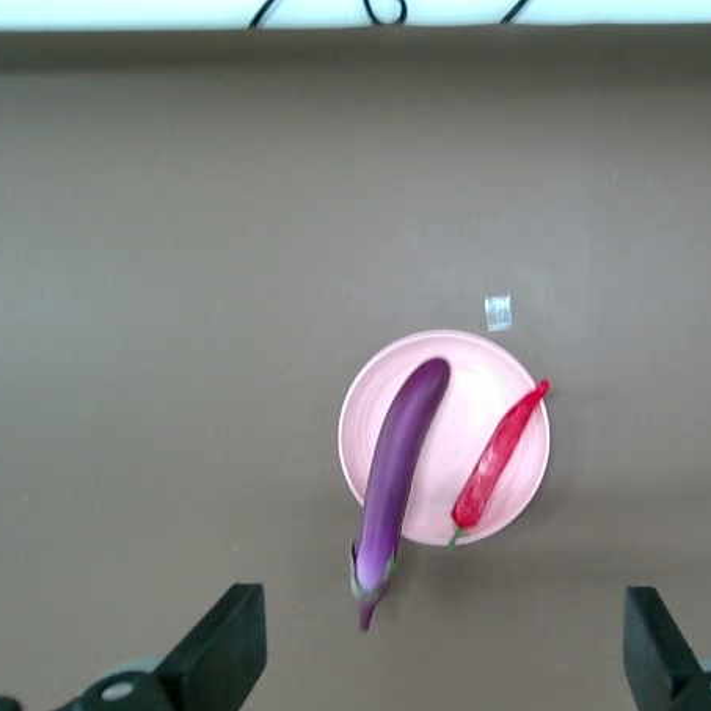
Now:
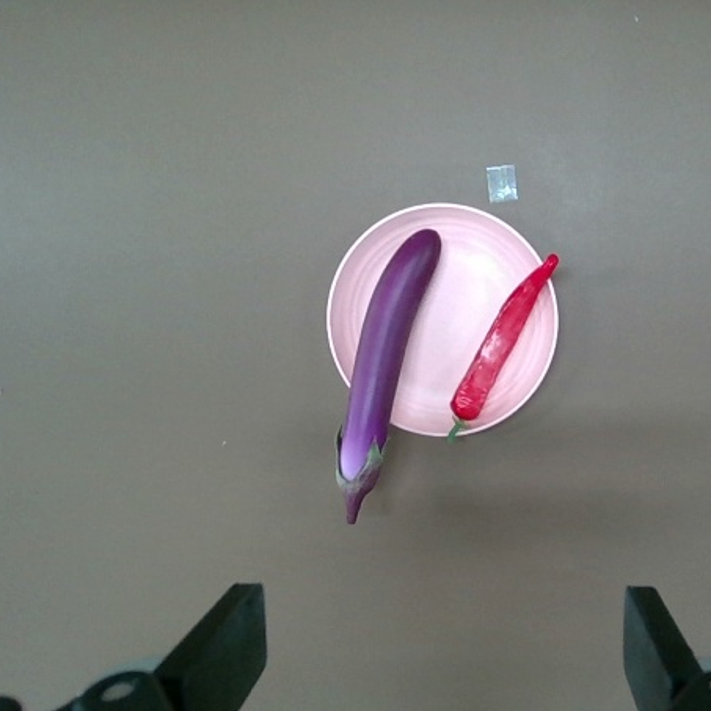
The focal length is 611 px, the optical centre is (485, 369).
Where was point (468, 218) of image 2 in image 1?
[469, 345]
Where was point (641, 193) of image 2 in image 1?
[622, 322]
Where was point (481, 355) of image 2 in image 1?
[478, 469]
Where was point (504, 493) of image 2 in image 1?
[502, 597]
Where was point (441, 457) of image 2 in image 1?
[443, 560]
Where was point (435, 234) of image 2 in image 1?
[444, 362]
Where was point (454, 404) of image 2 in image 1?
[454, 514]
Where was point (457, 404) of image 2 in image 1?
[457, 514]
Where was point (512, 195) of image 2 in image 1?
[508, 324]
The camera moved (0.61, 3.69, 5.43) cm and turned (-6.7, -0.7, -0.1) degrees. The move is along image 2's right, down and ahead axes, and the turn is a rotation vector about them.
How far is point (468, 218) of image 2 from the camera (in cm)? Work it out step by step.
In image 1: (469, 345)
Lens distortion: small
Without the rotation = (469, 345) rotated by (6.7, 0.7, 0.1) degrees = (476, 273)
Shift in y = 273 - 218 = 55 px
Pixels from centre = 273 - 369 = -96 px
Depth = (focal length * move down - pixels from centre * move ahead) / shift = (611 * 3.69 - (-96) * 5.43) / 55 = (2254.59 - (-521.28)) / 55 = 2775.87 / 55 = 50.5 cm
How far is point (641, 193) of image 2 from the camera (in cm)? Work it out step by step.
In image 1: (622, 322)
Lens distortion: small
Without the rotation = (622, 322) rotated by (6.7, 0.7, 0.1) degrees = (632, 249)
Shift in y = 249 - 193 = 56 px
Pixels from centre = 249 - 369 = -120 px
Depth = (focal length * move down - pixels from centre * move ahead) / shift = (611 * 3.69 - (-120) * 5.43) / 56 = (2254.59 - (-651.6)) / 56 = 2906.19 / 56 = 51.9 cm
